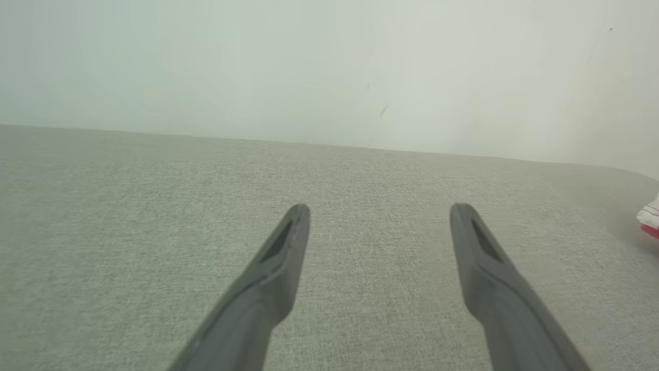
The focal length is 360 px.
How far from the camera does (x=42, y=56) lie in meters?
0.483

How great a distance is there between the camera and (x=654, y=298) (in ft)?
0.761

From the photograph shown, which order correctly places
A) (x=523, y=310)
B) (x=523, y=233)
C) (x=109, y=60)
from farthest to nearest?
1. (x=109, y=60)
2. (x=523, y=233)
3. (x=523, y=310)

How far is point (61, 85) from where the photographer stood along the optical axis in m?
0.503

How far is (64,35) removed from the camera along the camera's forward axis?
477mm

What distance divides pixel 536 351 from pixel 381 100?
21.46 inches

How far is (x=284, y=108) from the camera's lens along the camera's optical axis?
559 mm

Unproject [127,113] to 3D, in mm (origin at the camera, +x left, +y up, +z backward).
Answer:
(281, 100, -532)

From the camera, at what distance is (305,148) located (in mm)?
399

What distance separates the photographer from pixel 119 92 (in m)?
0.517

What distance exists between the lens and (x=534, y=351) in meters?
0.058

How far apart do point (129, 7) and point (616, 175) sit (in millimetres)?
739

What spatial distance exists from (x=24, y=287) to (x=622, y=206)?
1.747ft

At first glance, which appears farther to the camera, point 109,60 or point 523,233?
point 109,60

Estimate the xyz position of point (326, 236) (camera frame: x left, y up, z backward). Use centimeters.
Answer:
(0.1, -3.6, -24.6)

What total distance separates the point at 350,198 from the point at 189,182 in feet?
0.415

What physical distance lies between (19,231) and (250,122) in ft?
1.208

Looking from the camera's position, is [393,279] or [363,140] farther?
[363,140]

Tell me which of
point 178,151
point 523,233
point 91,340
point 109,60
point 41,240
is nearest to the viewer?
point 91,340

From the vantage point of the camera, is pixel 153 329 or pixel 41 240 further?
pixel 41 240

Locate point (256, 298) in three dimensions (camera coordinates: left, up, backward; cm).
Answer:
(1.5, -2.4, -7.5)

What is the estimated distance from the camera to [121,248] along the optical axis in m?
0.217

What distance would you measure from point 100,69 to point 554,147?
2.566 ft
